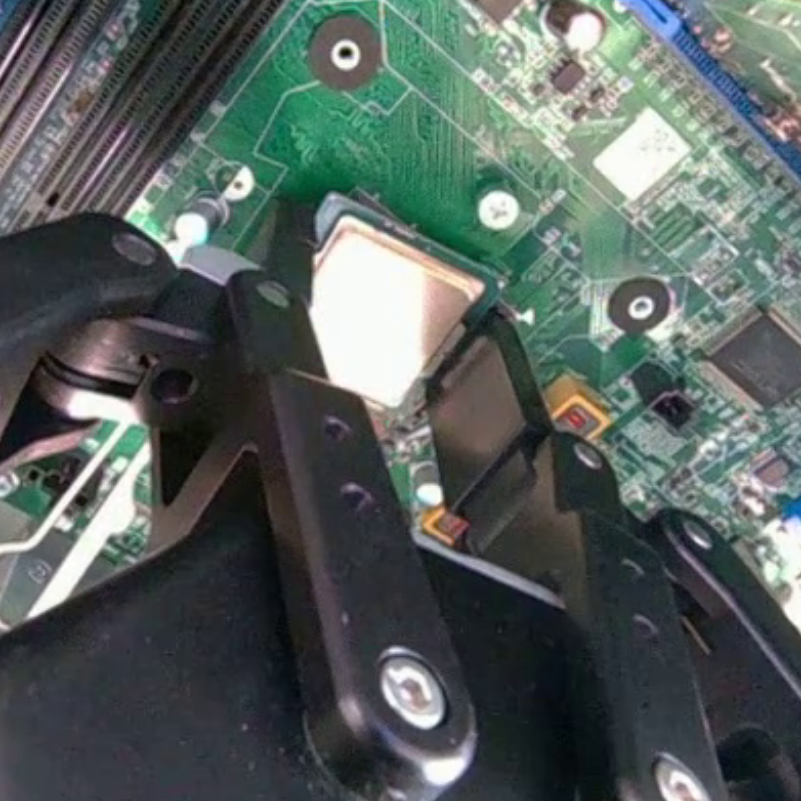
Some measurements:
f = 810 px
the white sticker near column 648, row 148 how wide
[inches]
0.5in

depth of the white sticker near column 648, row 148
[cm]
14.1cm

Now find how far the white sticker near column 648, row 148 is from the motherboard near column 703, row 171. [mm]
12mm

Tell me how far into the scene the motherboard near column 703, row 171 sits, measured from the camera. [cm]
14.4cm

